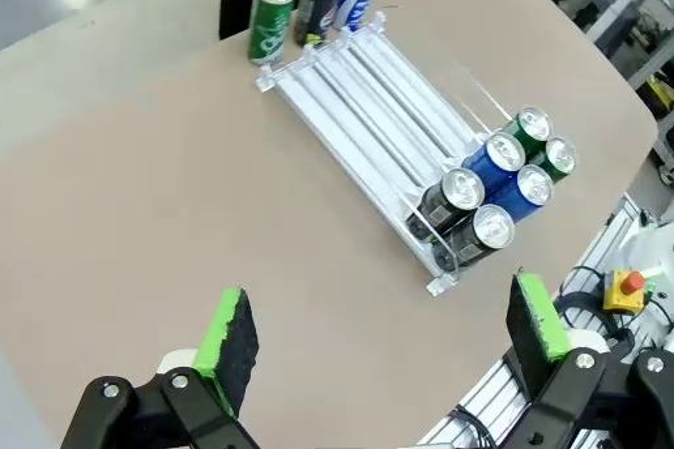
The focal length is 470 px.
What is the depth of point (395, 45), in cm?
76.5
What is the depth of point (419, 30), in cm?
79.7
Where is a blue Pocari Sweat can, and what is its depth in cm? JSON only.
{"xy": [498, 161], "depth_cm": 53.2}
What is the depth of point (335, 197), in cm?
61.2
